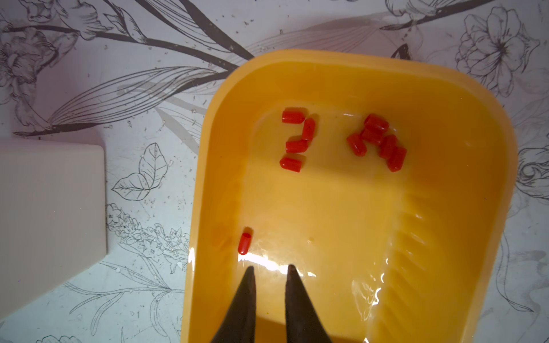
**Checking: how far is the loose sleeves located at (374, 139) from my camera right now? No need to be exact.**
15 cm.

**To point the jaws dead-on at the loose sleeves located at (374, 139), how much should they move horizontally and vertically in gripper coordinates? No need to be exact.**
8 cm right, then 4 cm up.

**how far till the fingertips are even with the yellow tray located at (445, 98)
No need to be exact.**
5 cm.

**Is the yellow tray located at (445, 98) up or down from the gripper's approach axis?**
Up.

